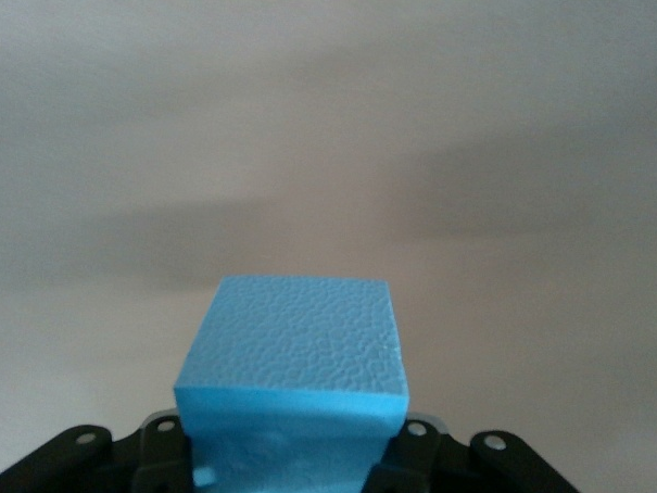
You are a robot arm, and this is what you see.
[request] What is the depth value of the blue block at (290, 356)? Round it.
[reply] about 11 cm
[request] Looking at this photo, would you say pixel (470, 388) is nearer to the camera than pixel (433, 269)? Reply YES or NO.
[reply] NO
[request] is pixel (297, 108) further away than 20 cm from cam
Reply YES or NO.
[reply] YES
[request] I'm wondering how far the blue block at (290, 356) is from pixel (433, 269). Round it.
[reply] about 22 cm
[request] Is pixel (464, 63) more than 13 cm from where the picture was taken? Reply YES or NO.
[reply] YES
